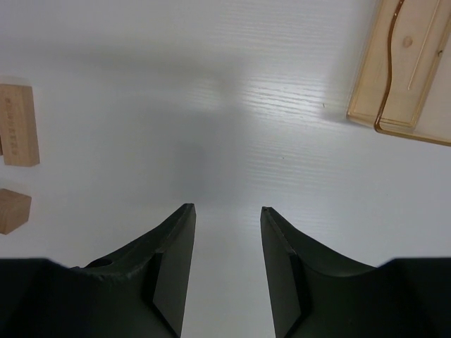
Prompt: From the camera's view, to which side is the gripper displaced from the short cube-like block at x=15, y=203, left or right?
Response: right

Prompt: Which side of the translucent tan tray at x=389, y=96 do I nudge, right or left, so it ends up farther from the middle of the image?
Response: left

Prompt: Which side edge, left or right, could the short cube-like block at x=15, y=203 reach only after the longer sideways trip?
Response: right

